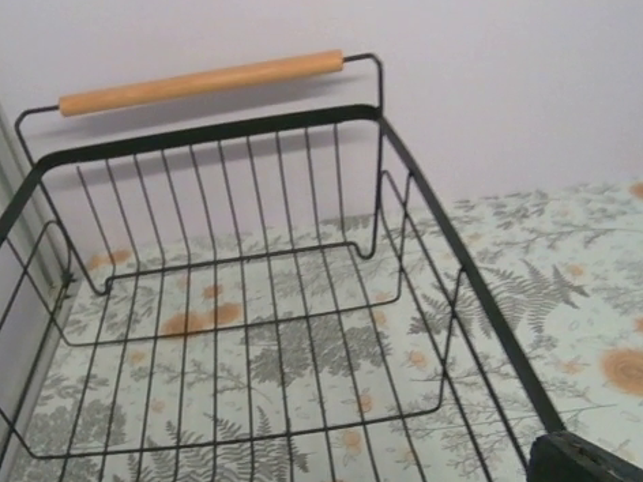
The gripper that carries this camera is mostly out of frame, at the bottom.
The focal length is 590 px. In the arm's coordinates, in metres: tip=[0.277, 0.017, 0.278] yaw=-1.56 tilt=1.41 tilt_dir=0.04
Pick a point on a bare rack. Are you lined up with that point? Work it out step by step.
Bare rack: pixel (229, 366)
Going straight down, the gripper lands: below the image
Offset right in the image ≈ -0.059 m
Offset up in the image ≈ 0.300 m
Image right, in the arm's axes = (cos(yaw), sin(yaw)) = (cos(-1.56), sin(-1.56)) = (0.011, -1.000)
Image up, in the arm's axes = (-sin(yaw), cos(yaw)) = (1.000, 0.011)
Move = offset right × image right + offset up × image up = -0.059 × (0.011, -1.000) + 0.300 × (1.000, 0.011) = (0.299, 0.062) m
Target = tip + move = (0.277, 0.017) + (0.299, 0.062) = (0.576, 0.079) m
Distance to move = √(0.299² + 0.062²) = 0.305 m
Lined up (within 0.02 m)? 0.305 ≥ 0.02, so no
